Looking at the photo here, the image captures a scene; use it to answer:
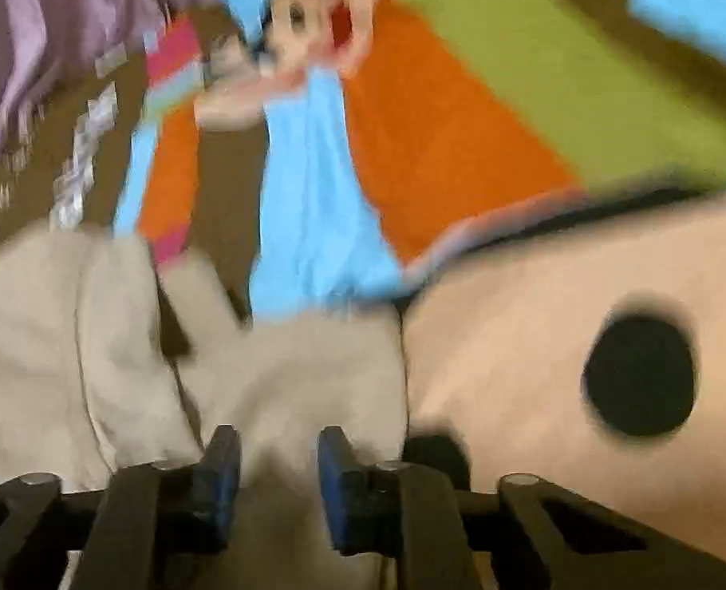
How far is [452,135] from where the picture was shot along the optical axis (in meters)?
0.289

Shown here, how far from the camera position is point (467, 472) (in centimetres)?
15.2

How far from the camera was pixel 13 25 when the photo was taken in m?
0.894

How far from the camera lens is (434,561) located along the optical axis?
69 mm

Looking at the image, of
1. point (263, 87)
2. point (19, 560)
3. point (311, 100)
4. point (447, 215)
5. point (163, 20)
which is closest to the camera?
point (19, 560)

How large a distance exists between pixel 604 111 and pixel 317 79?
0.270 meters

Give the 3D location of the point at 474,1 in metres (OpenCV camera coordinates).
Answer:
(0.078, -0.189, 0.351)

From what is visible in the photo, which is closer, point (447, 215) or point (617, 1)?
point (447, 215)

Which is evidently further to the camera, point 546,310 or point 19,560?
point 546,310

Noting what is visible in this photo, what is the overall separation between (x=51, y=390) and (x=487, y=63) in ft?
0.890

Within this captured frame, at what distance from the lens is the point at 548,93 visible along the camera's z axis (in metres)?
0.275

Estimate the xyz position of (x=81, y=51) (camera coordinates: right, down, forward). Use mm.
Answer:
(-550, -496, 1030)

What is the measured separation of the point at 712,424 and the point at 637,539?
0.062 metres

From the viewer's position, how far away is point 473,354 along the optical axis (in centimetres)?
18.0

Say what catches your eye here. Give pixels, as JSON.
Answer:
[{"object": "garment", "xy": [31, 370]}]

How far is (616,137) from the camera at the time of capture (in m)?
0.238

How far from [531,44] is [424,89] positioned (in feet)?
0.225

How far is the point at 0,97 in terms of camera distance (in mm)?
883
